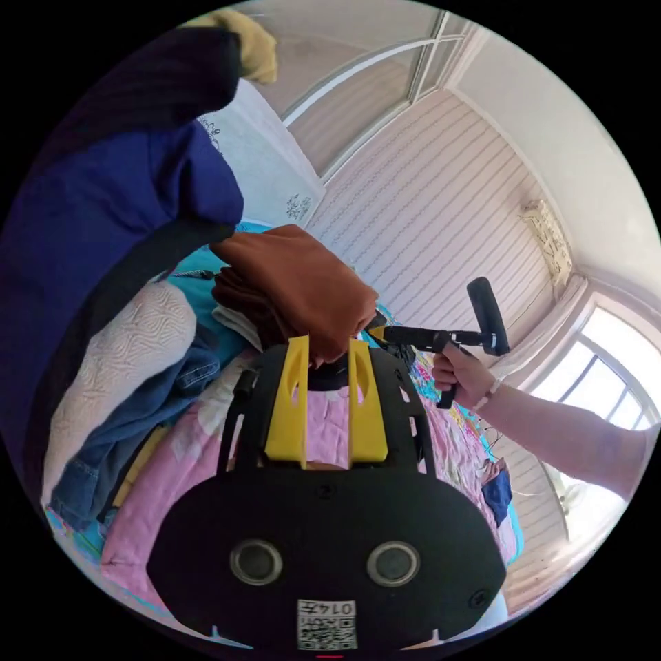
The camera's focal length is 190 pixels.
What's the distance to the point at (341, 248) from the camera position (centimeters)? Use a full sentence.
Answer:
The camera is separated from the point at (341, 248) by 180.0 centimeters.
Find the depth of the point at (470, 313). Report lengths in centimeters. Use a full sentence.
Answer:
From the viewpoint of this photo, the point at (470, 313) is 183.3 centimeters away.
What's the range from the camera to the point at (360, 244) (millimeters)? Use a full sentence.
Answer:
The point at (360, 244) lies at roughly 1757 millimeters from the camera.
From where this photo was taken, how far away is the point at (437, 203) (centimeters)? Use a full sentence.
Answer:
The camera is separated from the point at (437, 203) by 142.6 centimeters.
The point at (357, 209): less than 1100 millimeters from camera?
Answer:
no
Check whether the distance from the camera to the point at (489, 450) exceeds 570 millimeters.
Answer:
yes
